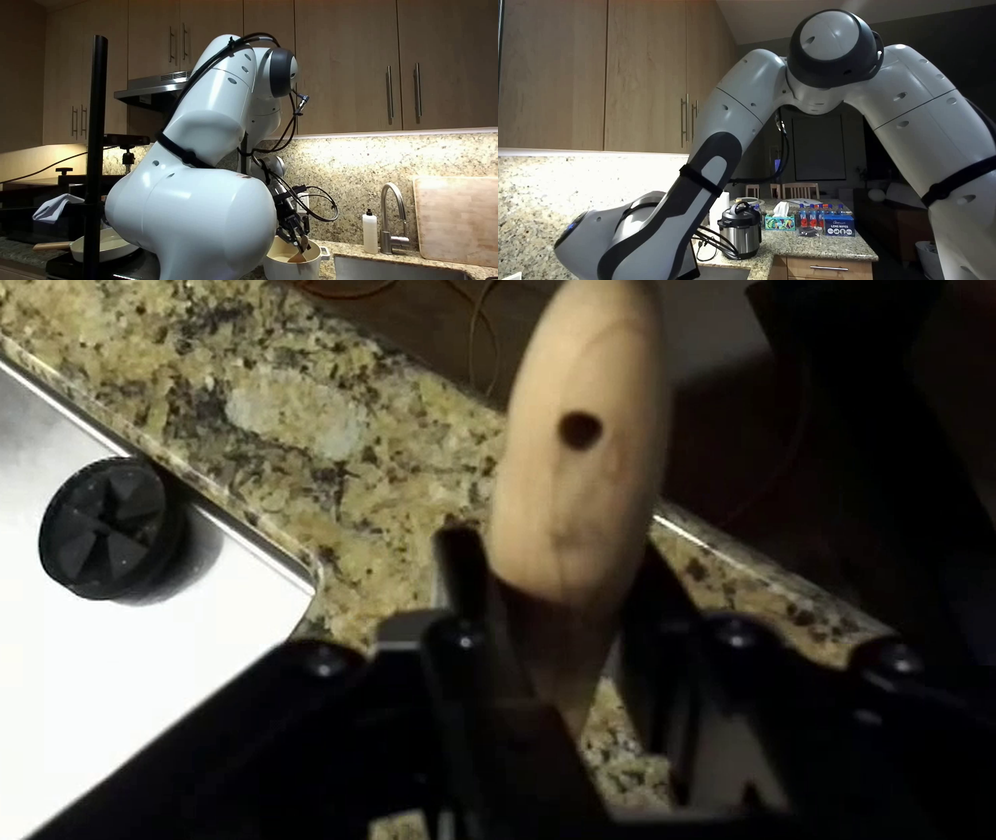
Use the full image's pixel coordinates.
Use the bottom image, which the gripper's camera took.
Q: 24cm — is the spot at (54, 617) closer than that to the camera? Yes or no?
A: No.
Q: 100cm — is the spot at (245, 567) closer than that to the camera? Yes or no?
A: Yes.
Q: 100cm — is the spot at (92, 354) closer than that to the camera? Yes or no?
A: Yes.
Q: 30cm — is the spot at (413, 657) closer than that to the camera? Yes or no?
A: Yes.
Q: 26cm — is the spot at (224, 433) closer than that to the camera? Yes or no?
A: No.
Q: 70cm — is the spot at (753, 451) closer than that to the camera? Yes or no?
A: No.
